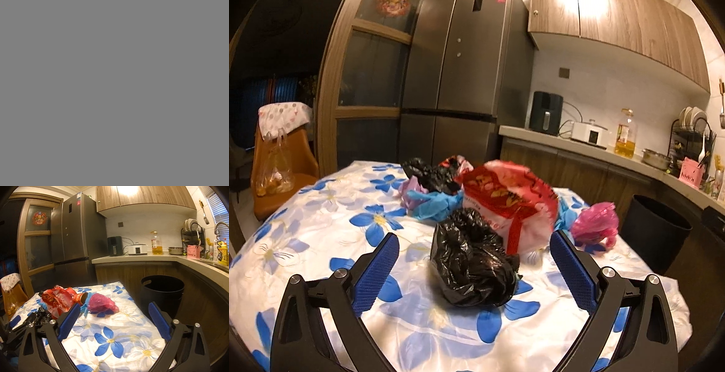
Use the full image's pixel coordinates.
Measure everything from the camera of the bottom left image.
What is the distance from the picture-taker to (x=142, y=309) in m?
0.40

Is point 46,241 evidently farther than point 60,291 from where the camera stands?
Yes

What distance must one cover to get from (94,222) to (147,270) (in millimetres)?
962

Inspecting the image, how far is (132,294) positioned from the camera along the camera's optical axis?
1.04 metres

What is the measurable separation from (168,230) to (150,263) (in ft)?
2.71

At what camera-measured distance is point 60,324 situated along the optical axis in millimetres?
66

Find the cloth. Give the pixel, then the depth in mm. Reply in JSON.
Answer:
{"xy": [114, 336], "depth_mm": 218}

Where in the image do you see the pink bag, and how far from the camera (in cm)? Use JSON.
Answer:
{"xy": [101, 301], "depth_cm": 29.5}

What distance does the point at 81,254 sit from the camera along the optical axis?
3.114 feet

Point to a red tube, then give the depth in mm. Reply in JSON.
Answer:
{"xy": [80, 297], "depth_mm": 331}

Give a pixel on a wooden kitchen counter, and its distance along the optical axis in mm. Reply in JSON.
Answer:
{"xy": [143, 257], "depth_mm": 846}

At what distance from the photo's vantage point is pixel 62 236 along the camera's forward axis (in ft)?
3.15

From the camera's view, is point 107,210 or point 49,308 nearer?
point 49,308

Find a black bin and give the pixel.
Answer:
(162,291)

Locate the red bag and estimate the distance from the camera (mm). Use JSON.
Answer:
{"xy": [57, 299], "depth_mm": 259}

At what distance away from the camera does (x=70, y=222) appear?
848 mm

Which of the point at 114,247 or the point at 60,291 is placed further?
the point at 114,247

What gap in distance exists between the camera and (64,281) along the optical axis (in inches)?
47.57

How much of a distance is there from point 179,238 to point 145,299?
1.39 meters

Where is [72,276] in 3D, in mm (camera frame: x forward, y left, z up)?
(1105, 560, 43)

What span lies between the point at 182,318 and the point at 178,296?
0.47 meters

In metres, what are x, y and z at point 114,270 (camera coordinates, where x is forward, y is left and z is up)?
(1.021, -0.007, 0.101)

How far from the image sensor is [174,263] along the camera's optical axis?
0.76 m
